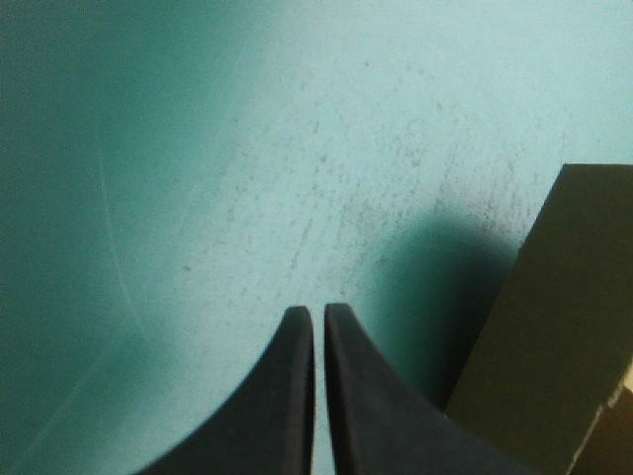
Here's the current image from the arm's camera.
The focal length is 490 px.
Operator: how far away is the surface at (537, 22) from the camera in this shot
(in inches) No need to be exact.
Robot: The depth is 17 inches.
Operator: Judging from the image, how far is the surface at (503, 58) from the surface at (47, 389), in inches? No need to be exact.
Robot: Close to 16 inches.
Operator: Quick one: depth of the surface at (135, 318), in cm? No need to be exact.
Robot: I'd say 26 centimeters.
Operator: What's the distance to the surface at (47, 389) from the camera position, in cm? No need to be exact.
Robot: Roughly 24 centimeters from the viewpoint.
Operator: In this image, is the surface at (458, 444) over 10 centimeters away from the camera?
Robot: no
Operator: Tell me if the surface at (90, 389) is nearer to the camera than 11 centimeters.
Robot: no
